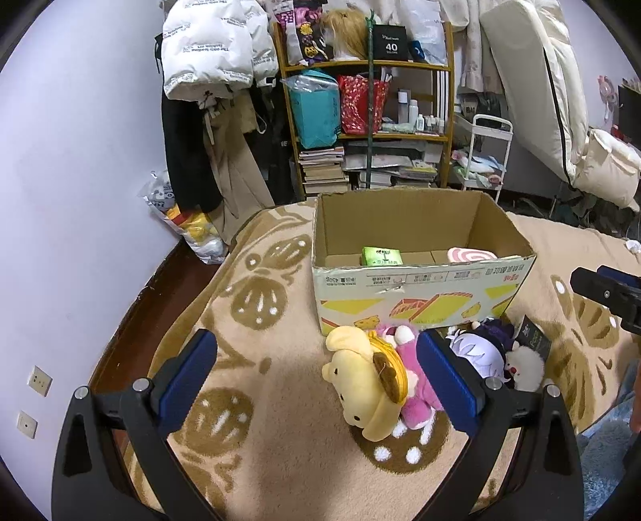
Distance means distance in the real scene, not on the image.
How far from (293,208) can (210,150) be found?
545 mm

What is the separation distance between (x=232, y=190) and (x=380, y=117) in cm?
70.0

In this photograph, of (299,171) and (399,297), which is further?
(299,171)

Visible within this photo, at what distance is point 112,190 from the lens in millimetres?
685

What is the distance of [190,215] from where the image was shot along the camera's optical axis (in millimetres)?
921

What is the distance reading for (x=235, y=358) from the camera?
286 millimetres

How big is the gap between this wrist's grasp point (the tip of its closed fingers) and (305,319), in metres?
0.188

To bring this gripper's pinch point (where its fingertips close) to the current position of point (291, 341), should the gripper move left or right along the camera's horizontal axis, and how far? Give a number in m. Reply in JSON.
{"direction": "left", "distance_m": 0.031}

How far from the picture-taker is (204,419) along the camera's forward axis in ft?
0.732

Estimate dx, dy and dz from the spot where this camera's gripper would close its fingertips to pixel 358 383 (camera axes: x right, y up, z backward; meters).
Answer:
(0.035, -0.066, -0.053)

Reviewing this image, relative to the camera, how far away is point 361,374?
186 millimetres

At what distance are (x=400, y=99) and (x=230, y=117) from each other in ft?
2.342

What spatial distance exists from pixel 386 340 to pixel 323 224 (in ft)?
0.559

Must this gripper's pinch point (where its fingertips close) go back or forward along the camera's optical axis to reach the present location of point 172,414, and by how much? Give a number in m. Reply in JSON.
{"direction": "back", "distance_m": 0.072}

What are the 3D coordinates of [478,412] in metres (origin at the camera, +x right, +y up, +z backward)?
(0.050, -0.047, -0.054)

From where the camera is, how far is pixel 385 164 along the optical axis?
3.300 feet

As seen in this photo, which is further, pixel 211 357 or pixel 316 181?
pixel 316 181

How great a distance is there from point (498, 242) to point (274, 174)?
100.7 centimetres

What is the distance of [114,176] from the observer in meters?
0.679

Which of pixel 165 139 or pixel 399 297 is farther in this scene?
pixel 165 139

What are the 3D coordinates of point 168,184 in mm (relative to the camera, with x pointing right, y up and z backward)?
(-602, 310, -842)

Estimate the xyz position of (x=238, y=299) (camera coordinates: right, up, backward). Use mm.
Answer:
(-118, -58, -355)

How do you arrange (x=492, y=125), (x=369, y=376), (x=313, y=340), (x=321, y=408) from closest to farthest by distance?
(x=369, y=376)
(x=321, y=408)
(x=313, y=340)
(x=492, y=125)

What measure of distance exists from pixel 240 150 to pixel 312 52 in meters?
0.504

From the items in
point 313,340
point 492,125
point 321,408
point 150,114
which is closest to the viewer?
point 321,408

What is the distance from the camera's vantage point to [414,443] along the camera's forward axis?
182 millimetres

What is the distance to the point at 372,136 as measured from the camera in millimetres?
850
